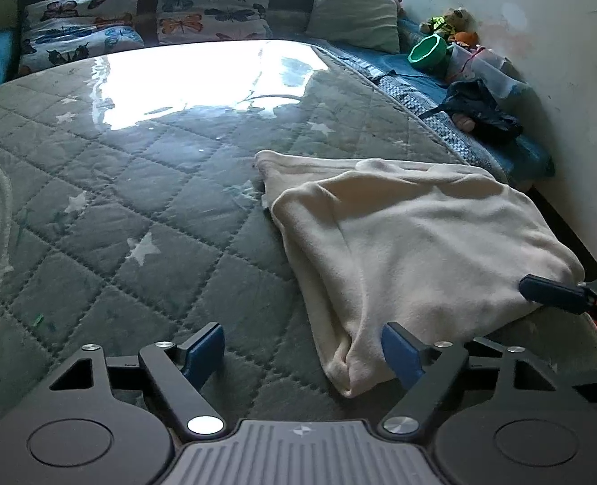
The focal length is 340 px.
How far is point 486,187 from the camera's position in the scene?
0.894 feet

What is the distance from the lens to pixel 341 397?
152 millimetres

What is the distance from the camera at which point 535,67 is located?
50.34 inches

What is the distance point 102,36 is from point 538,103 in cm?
216.9

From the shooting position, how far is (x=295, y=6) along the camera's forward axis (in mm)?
1585

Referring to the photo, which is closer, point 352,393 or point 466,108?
point 352,393

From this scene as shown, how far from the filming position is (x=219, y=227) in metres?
0.21

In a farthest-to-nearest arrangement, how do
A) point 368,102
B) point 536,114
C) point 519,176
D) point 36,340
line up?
point 536,114
point 519,176
point 368,102
point 36,340

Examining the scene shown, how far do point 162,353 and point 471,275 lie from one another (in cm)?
18.1

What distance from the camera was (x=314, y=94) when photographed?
14.73 inches

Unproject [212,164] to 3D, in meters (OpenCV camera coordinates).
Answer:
(-0.067, -0.062, 0.253)

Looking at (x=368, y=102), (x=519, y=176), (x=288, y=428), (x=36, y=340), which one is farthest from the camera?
(x=519, y=176)

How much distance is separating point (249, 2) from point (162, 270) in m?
1.78

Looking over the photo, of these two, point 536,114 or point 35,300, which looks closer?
point 35,300

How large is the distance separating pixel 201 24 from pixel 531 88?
174.7 centimetres

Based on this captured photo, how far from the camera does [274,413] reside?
5.55 inches

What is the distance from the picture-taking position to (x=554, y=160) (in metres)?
1.36

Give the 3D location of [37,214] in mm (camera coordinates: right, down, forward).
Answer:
(-187, -21, 185)

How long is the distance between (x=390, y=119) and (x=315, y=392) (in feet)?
1.09

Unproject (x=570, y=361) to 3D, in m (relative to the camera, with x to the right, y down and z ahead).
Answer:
(0.224, 0.097, 0.194)

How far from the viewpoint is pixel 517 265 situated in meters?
0.21

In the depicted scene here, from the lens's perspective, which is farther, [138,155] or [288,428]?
[138,155]

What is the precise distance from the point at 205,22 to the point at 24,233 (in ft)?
5.26
